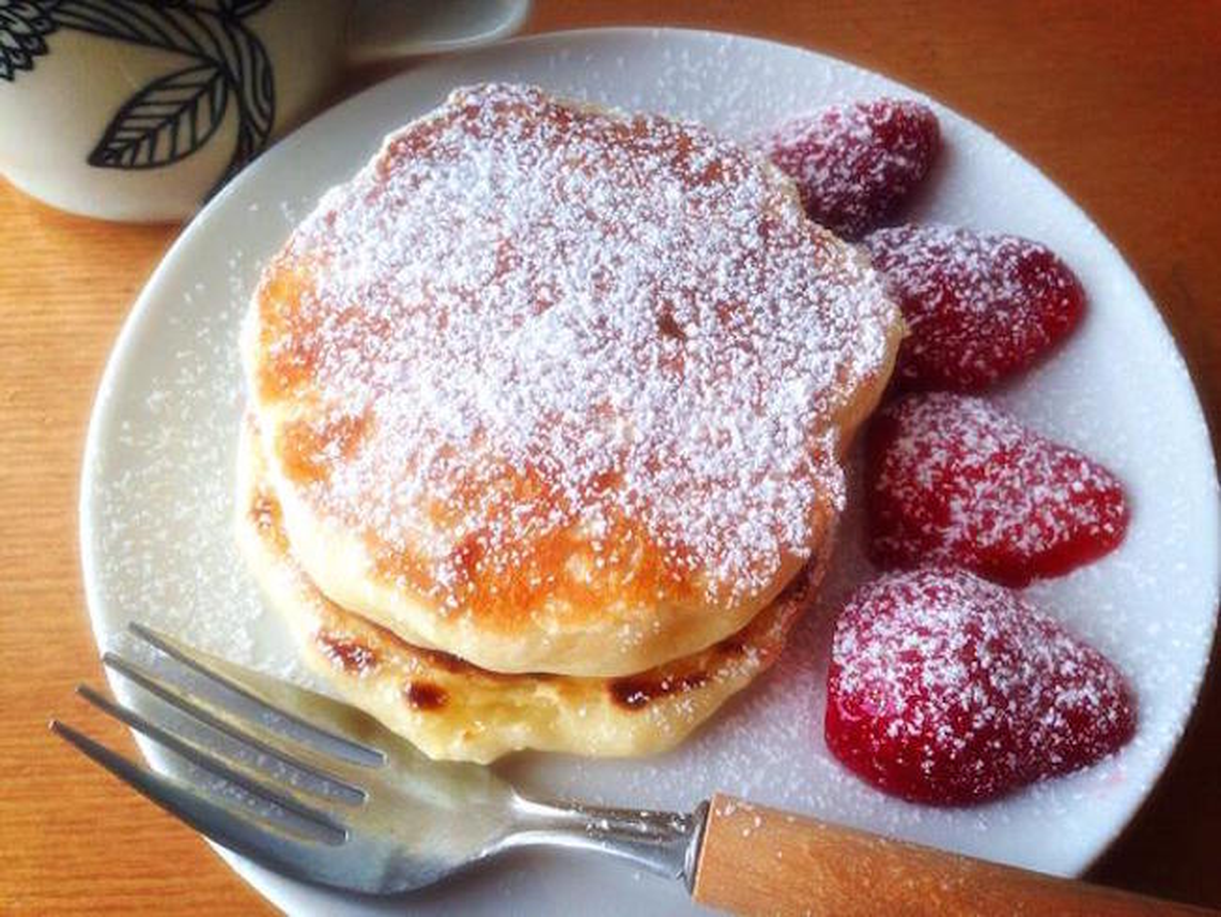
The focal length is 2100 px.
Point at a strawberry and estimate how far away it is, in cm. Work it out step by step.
Position in the image: (964, 692)
Edge pixels: (833, 666), (1133, 718)
Size in the image = √((1133 − 833)² + (718 − 666)²) = 304 px
True size ≈ 4.3 cm
Distance from the camera = focal length × true size ÷ size in the image = 2100 × 4.3 ÷ 304 = 29.7 cm
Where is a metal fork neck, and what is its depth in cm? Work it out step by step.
Position in the image: (613, 833)
Edge pixels: (515, 818), (697, 846)
Size in the image = √((697 − 515)² + (846 − 818)²) = 184 px
True size ≈ 2.5 cm
Distance from the camera = focal length × true size ÷ size in the image = 2100 × 2.5 ÷ 184 = 28.5 cm
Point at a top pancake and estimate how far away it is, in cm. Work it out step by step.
Position in the image: (560, 384)
Edge pixels: (250, 395), (887, 373)
Size in the image = √((887 − 250)² + (395 − 373)²) = 637 px
True size ≈ 9.2 cm
Distance from the camera = focal length × true size ÷ size in the image = 2100 × 9.2 ÷ 637 = 30.3 cm
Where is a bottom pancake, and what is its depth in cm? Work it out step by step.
Position in the image: (479, 694)
Edge pixels: (271, 604), (710, 711)
Size in the image = √((710 − 271)² + (711 − 604)²) = 452 px
True size ≈ 6.5 cm
Distance from the camera = focal length × true size ÷ size in the image = 2100 × 6.5 ÷ 452 = 30.2 cm
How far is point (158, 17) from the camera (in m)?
0.321
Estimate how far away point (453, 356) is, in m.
0.303
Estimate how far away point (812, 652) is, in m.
0.313
